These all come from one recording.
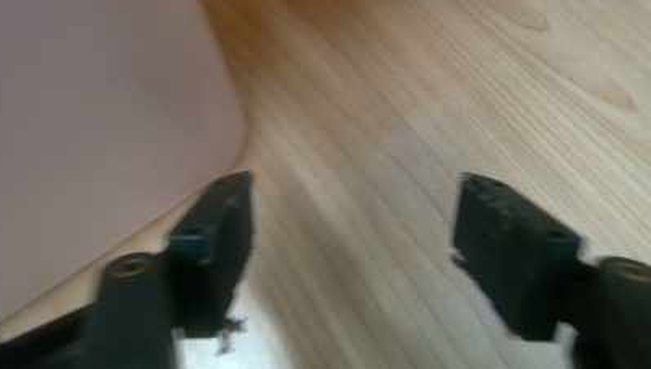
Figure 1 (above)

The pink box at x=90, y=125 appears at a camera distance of 9.0 cm.
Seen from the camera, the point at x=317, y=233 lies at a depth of 13.3 cm.
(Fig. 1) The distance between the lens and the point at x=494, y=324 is 12.8 cm.
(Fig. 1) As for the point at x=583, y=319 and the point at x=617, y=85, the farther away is the point at x=617, y=85.
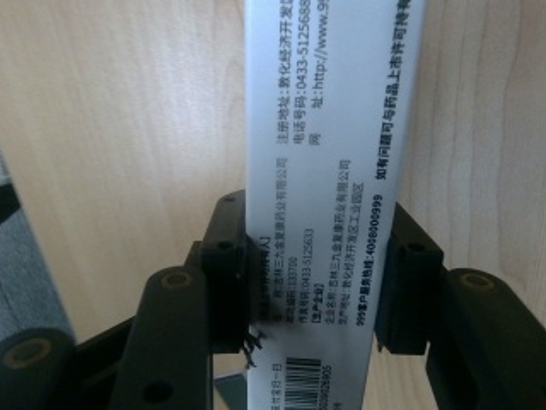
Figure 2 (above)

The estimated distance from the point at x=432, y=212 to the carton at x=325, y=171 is 12.6 cm.
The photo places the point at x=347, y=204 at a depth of 7.5 cm.
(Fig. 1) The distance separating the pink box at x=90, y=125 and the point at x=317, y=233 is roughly 8.0 cm.
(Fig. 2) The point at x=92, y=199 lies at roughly 19.1 cm from the camera.
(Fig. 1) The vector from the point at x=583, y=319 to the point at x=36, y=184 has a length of 13.3 cm.
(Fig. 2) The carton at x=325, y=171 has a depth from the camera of 7.2 cm.
